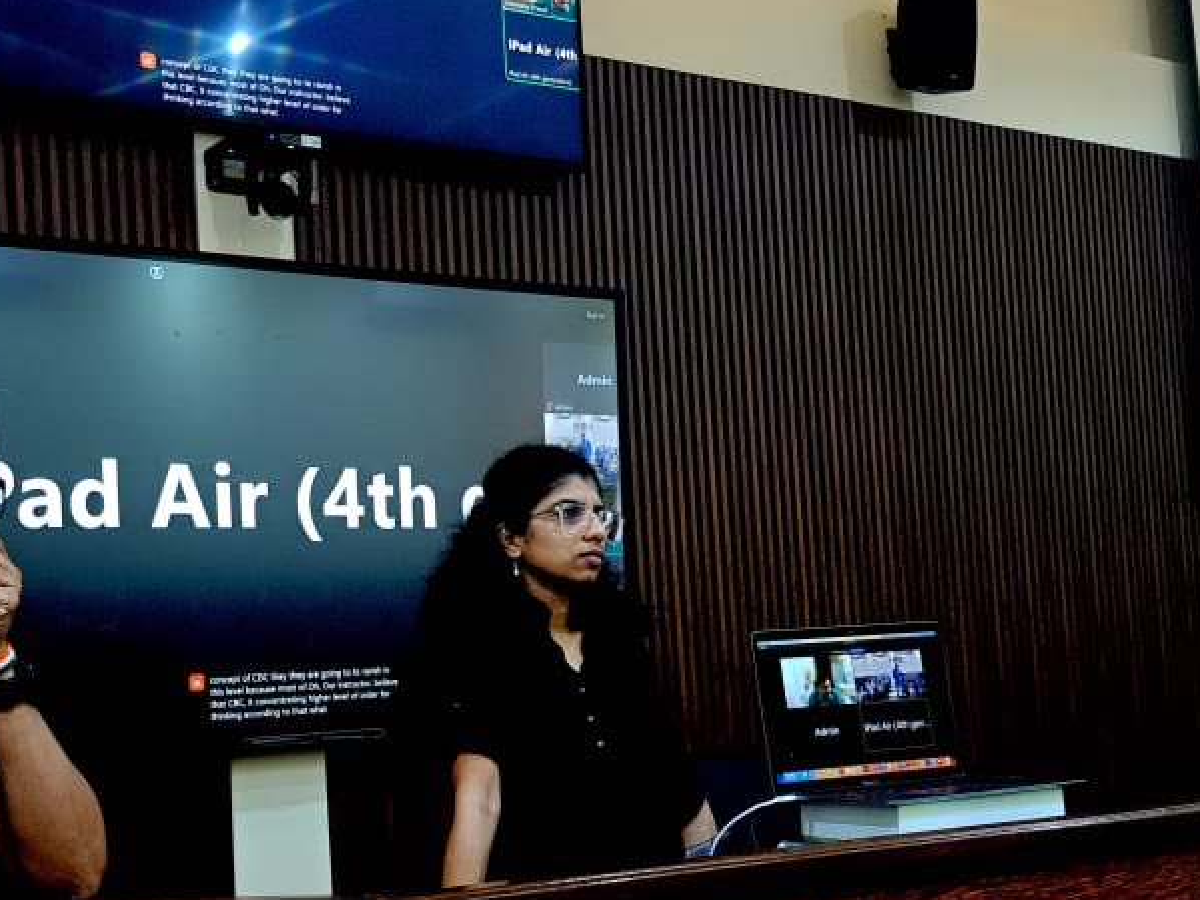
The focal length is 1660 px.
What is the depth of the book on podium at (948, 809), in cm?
239.8
